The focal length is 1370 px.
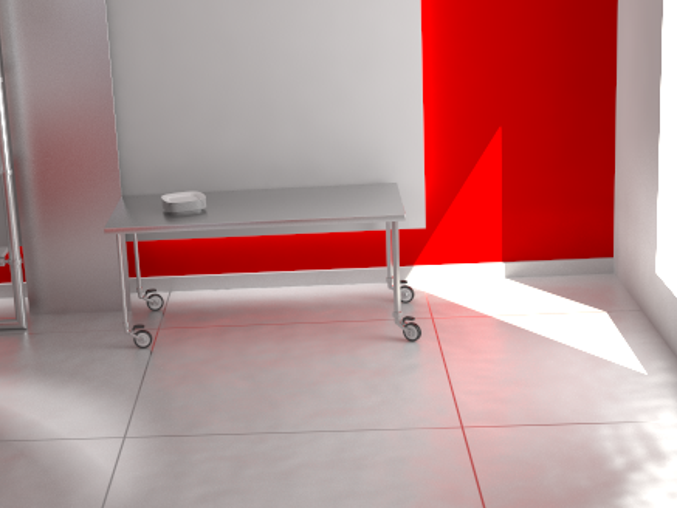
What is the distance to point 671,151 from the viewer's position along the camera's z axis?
7.05 metres

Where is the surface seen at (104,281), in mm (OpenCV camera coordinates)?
(-1345, 156, 7825)

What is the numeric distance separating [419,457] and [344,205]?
1.85 m

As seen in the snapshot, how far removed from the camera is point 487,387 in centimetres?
657

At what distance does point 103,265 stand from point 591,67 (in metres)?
2.97

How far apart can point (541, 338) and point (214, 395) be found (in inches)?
69.4

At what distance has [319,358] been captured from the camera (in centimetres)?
702

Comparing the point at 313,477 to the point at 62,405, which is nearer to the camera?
the point at 313,477

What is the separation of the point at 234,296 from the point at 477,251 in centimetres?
145

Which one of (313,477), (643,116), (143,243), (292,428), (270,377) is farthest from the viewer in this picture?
(143,243)

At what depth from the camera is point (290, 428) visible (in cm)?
617

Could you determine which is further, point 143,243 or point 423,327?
point 143,243

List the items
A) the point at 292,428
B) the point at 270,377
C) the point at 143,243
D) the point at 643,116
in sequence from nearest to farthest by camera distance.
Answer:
the point at 292,428 < the point at 270,377 < the point at 643,116 < the point at 143,243

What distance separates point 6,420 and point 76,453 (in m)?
0.56

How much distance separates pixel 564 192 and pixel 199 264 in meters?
2.17

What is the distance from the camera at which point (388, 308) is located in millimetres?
7755

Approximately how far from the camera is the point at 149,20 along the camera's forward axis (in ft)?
24.6

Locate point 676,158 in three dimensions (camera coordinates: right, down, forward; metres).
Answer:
(1.66, -0.47, 7.06)

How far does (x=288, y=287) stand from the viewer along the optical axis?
323 inches

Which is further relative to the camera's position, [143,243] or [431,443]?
[143,243]

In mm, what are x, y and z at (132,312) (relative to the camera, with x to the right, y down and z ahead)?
(-1188, 336, 7861)

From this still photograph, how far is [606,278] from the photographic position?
321 inches

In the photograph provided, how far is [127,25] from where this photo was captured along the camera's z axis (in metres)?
7.50
